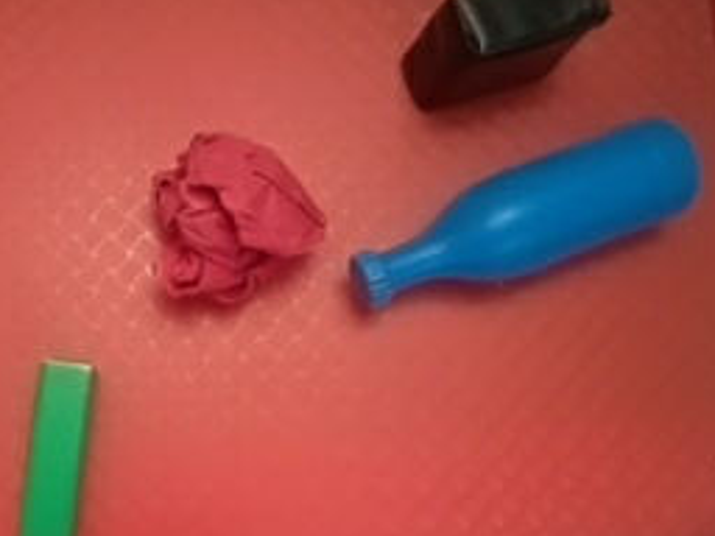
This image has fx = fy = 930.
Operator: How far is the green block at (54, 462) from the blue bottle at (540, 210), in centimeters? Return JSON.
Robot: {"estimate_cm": 16}
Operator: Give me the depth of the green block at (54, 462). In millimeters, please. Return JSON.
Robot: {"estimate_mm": 250}
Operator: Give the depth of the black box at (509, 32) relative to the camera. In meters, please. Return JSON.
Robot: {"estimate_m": 0.29}
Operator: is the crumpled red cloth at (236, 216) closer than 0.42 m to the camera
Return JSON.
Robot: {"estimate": true}
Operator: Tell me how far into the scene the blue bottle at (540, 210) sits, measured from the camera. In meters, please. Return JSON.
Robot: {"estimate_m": 0.29}
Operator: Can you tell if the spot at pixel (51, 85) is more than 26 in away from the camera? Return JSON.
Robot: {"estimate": false}
